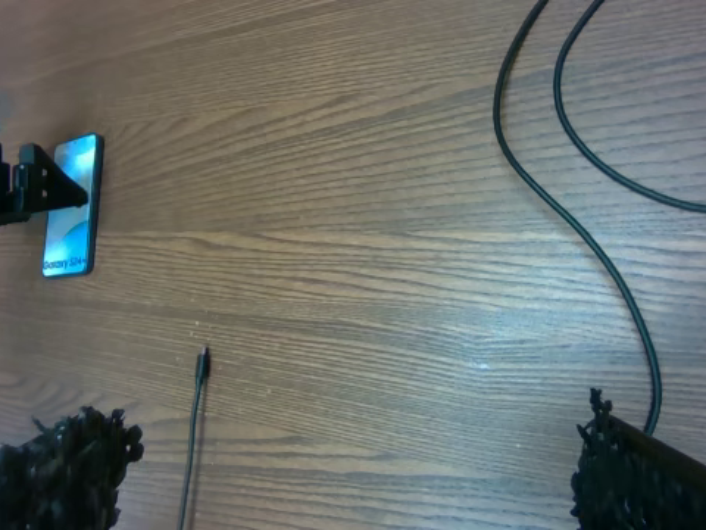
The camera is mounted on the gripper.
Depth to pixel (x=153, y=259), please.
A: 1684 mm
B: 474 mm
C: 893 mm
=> B
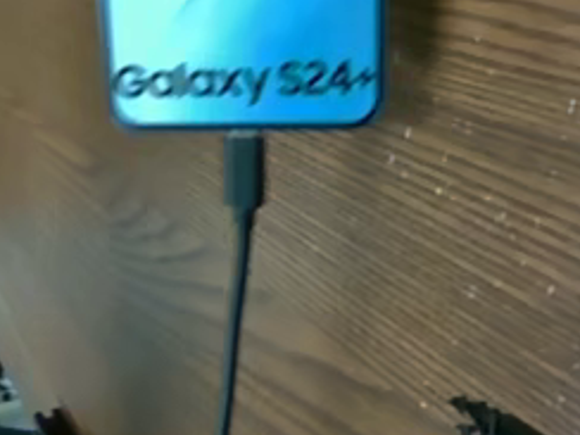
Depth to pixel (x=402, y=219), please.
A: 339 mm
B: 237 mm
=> B
